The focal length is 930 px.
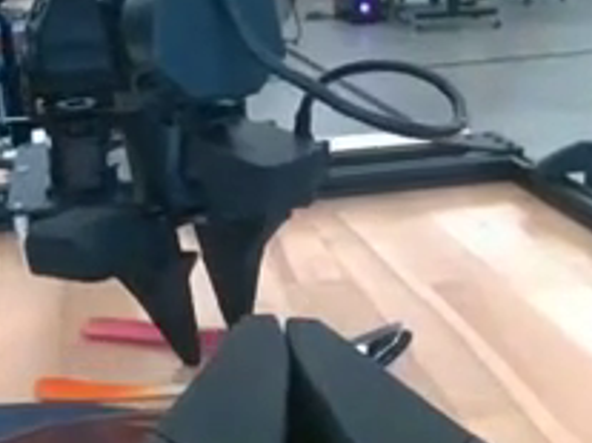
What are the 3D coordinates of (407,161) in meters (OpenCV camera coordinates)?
(0.096, -0.054, 0.834)

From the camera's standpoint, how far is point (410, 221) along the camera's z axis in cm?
73.1

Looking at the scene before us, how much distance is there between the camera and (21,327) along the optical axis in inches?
22.80

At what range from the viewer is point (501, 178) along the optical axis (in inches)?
31.99

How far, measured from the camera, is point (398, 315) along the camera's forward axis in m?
0.578

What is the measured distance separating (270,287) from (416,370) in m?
0.145

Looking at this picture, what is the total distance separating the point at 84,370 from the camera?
0.525 meters

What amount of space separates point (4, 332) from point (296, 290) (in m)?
0.193

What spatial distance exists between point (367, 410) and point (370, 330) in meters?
0.477

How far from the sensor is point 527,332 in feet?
1.798

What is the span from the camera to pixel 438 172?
81.2 centimetres

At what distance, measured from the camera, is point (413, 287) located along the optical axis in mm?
618

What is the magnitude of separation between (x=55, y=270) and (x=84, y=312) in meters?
0.123

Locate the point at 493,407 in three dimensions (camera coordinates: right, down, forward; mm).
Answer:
(97, 93, 478)

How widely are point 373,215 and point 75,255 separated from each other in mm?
323

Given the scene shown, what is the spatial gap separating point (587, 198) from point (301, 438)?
26.80 inches

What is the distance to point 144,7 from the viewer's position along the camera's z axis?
16.19 inches

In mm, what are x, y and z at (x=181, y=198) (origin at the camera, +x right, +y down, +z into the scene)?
(-61, -12, 479)
